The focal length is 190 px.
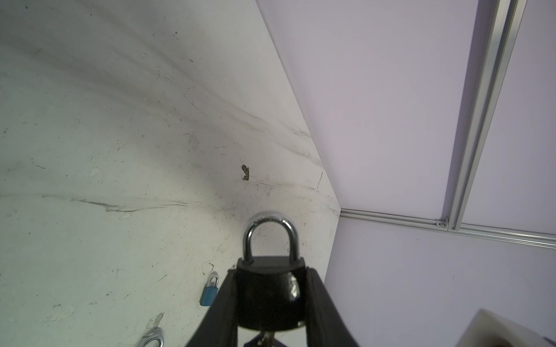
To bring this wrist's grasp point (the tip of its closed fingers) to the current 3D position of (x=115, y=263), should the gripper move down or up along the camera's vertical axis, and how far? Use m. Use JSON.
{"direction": "down", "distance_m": 0.048}

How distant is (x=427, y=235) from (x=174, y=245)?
0.86 meters

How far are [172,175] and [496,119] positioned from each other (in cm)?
62.5

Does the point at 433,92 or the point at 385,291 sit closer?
the point at 433,92

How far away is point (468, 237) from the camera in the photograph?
0.67 metres

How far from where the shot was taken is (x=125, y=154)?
0.753 feet

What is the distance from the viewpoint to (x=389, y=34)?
0.38m

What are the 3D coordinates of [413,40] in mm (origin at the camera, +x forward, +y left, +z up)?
(375, -270, 234)

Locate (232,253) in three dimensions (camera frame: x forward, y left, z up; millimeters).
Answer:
(363, 76, -143)

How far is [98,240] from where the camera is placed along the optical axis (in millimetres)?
210

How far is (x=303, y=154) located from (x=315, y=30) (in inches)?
11.41

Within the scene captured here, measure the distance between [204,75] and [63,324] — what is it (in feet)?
1.06

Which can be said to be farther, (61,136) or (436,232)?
(436,232)

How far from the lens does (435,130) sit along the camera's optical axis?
0.48 metres

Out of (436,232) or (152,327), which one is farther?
(436,232)

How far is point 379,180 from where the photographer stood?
0.69 m

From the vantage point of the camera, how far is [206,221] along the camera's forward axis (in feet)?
1.04

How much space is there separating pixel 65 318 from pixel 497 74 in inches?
26.76

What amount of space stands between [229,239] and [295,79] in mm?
411

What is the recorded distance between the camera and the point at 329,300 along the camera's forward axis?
0.07 m

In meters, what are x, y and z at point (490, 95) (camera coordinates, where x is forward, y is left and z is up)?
(0.373, -0.415, 0.135)

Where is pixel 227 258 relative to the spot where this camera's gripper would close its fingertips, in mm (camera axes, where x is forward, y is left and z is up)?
(261, 82, -98)

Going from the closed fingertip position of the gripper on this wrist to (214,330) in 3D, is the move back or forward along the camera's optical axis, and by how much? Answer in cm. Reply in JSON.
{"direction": "back", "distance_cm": 3.2}

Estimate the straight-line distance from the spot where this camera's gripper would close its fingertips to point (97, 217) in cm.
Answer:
22.0

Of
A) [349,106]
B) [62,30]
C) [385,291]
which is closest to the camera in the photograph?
[62,30]

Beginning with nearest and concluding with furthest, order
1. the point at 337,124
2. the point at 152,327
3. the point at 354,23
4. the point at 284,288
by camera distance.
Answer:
the point at 284,288
the point at 152,327
the point at 354,23
the point at 337,124

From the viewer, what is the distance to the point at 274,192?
470 millimetres
